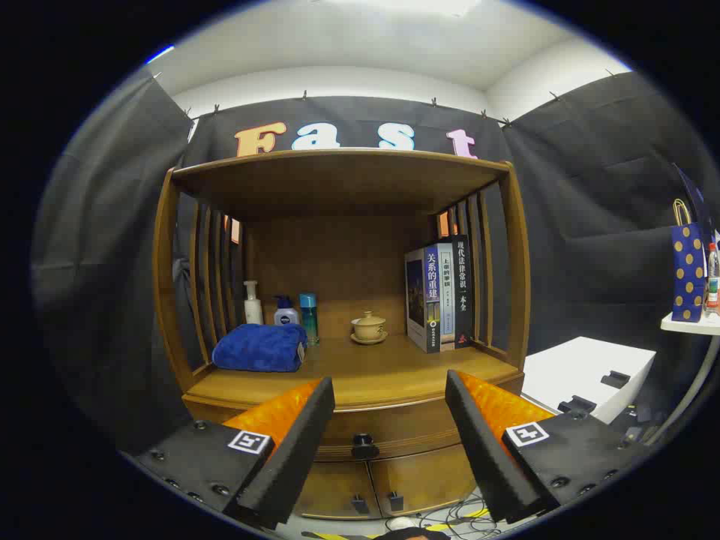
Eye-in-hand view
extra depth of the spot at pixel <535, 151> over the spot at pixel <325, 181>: 25.0 inches.
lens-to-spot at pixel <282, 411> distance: 3.9 inches.
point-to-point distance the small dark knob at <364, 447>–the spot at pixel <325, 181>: 22.2 inches.
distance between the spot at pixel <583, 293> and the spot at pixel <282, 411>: 57.9 inches.
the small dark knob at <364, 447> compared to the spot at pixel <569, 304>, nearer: The small dark knob at <364, 447>.
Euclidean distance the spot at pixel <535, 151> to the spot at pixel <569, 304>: 44.9 inches.
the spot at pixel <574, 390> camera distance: 13.1 inches.
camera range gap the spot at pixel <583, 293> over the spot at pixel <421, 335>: 13.9 inches.
